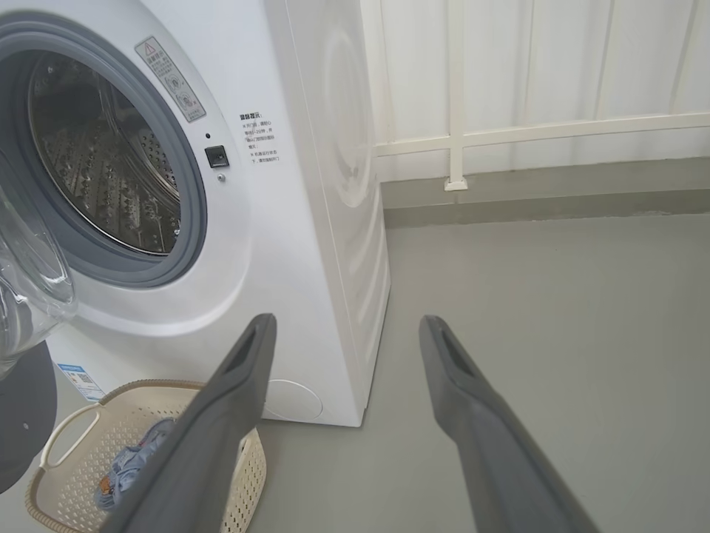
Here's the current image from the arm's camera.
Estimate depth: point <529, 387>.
63.0 centimeters
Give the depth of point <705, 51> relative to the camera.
99.9 centimeters
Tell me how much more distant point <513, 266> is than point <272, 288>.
50.9 centimeters
